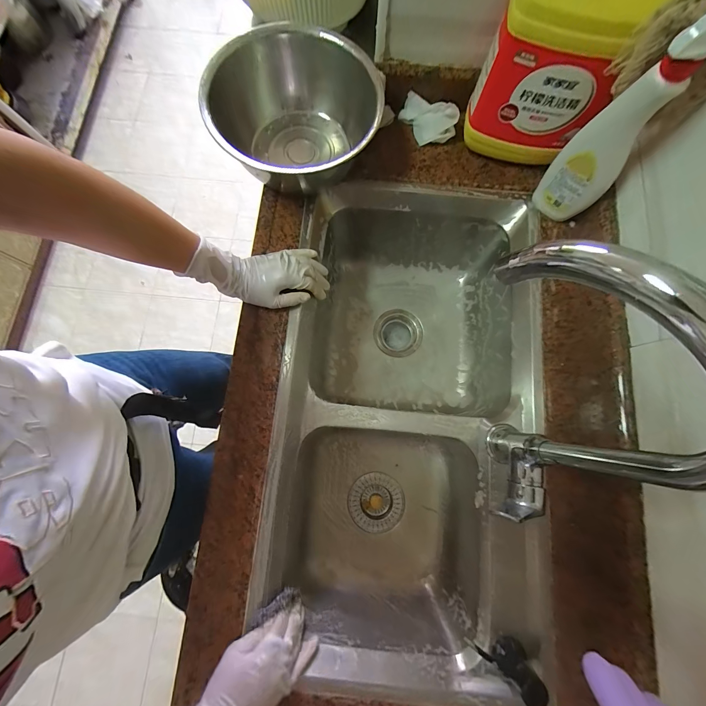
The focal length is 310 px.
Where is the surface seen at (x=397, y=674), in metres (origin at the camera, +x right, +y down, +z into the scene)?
(0.057, 0.415, 0.396)

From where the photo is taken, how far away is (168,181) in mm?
1604

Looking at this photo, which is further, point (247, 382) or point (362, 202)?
point (362, 202)

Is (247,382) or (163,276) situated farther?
(163,276)

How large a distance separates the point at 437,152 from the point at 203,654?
0.826 meters

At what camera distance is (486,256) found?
60.5 centimetres

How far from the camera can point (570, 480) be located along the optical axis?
1.451 ft

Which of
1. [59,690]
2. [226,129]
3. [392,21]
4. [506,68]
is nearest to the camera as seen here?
[506,68]

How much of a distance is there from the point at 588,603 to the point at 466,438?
23.6 cm

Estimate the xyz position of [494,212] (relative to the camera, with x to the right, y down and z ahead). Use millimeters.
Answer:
(246, -245, 536)

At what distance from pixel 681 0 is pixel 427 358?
1.797 ft

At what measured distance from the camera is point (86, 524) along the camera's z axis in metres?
0.249

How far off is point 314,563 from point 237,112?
782 millimetres

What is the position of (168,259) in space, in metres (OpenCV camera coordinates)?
(-0.230, -0.116, 0.383)

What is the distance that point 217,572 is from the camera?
411 mm

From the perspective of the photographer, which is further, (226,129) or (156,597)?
(156,597)

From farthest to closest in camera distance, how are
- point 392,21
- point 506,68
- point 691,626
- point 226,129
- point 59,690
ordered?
point 59,690, point 226,129, point 392,21, point 506,68, point 691,626

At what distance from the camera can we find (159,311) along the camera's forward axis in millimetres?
1383

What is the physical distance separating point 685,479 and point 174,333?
1533 millimetres

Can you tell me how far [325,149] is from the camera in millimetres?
556

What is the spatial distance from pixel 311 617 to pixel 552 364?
0.532m

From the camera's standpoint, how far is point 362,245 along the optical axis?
2.165ft

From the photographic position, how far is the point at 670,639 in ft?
1.083
